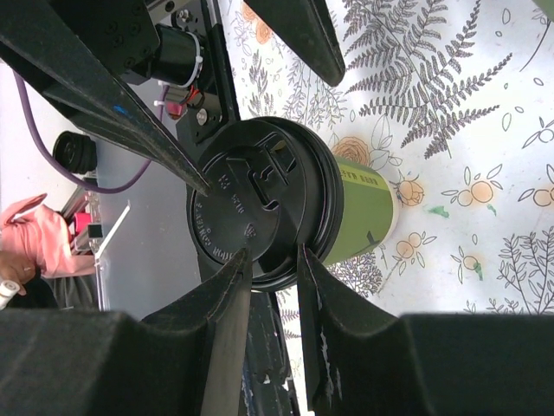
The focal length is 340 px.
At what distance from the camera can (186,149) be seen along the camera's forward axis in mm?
456

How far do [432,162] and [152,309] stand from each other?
0.47 metres

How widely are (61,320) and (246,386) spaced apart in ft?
1.23

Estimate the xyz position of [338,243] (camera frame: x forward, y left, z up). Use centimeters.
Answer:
(16.7, -3.0, -1.5)

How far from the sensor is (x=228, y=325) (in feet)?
0.27

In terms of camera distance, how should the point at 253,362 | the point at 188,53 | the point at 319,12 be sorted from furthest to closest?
the point at 188,53 → the point at 253,362 → the point at 319,12

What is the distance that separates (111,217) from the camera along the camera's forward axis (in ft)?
2.23

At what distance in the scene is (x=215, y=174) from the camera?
0.18 m

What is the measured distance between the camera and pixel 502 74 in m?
0.19

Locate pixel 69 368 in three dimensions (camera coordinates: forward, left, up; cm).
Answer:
(3.1, 1.9, -1.4)

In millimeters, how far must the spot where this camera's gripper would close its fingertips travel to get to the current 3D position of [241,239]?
25

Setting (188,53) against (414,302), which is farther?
(188,53)

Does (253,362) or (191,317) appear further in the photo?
(253,362)

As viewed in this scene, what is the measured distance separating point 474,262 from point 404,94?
0.394 feet

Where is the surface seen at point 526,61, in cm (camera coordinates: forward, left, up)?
(18.4, -13.6, 8.2)

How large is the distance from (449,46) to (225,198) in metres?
0.17

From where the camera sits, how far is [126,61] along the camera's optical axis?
0.17m

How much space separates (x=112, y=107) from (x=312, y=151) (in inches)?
3.26

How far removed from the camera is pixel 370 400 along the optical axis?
4.7cm

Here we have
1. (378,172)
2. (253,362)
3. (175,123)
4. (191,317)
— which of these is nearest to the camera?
(191,317)

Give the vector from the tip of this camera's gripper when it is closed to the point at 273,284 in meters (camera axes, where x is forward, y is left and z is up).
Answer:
(0.008, 0.000, -0.015)

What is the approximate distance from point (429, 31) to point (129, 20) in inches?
7.25

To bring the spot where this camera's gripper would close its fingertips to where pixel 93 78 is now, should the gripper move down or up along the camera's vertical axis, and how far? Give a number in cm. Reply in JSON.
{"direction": "up", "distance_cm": 6.5}

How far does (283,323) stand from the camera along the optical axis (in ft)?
1.05

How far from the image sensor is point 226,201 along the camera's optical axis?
177 millimetres

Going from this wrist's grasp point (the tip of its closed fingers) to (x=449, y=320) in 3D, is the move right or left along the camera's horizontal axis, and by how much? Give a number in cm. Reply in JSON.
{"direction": "right", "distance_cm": 1.9}

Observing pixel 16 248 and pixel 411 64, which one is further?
pixel 16 248
